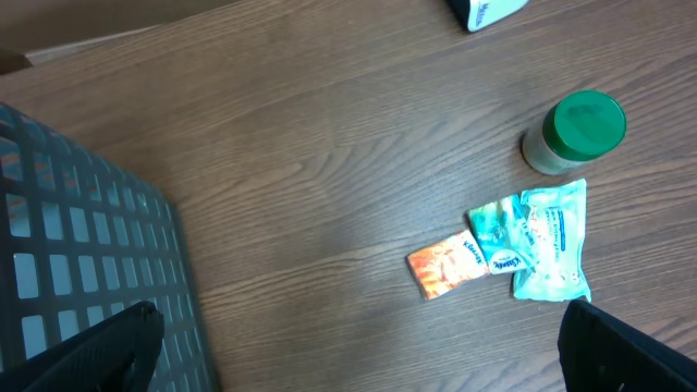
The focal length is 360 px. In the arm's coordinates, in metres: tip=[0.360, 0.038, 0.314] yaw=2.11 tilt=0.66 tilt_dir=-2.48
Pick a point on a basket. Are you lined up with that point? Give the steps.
Basket: pixel (65, 272)
Where the gripper would land if it went straight down: (372, 280)
Gap right in the image: about -0.189 m
Gap up in the image: about 0.008 m
Image right, in the arm's axes = (cos(yaw), sin(yaw)) = (cos(2.11), sin(2.11)) = (-0.513, 0.858)
Image up, in the arm's axes = (-sin(yaw), cos(yaw)) = (-0.858, -0.513)
Move = gap right * image right + gap up * image up = -0.189 * (-0.513, 0.858) + 0.008 * (-0.858, -0.513) = (0.090, -0.166) m
New position = tip + move = (0.360, 0.038) + (0.090, -0.166) = (0.450, -0.128) m
Distance to move = sqrt(0.090^2 + (-0.166)^2) = 0.189 m
Lined up (within 0.02 m)? 0.189 >= 0.02, so no
